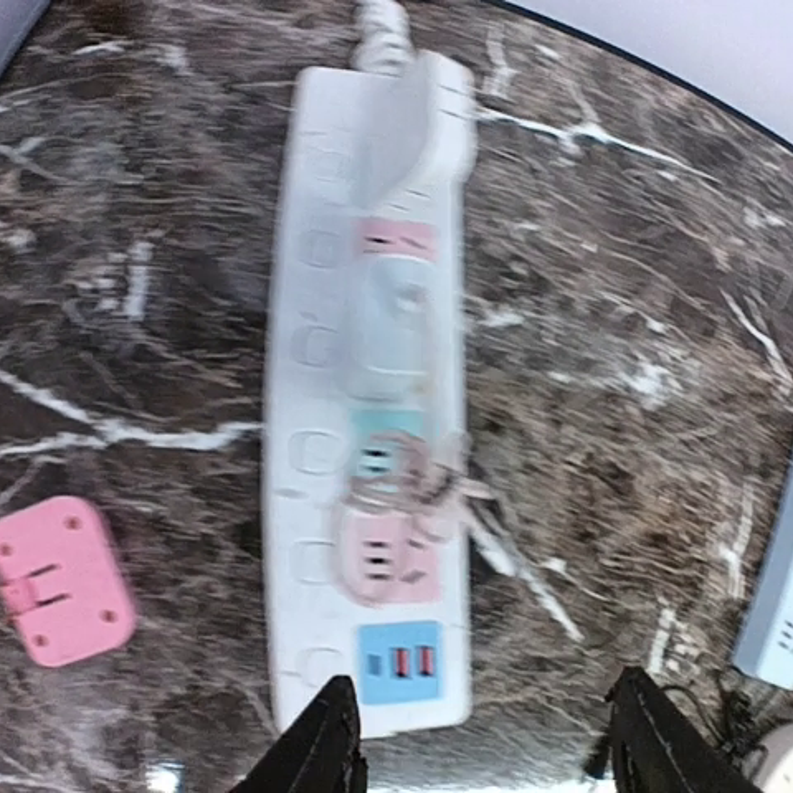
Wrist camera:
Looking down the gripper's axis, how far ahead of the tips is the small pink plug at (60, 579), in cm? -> 6.9 cm.
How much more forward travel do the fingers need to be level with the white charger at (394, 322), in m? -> 0.156 m.
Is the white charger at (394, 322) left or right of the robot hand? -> Left.
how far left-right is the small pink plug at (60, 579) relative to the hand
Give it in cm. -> Left: 16.9 cm.
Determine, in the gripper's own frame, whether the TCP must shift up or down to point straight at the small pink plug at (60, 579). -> Down.
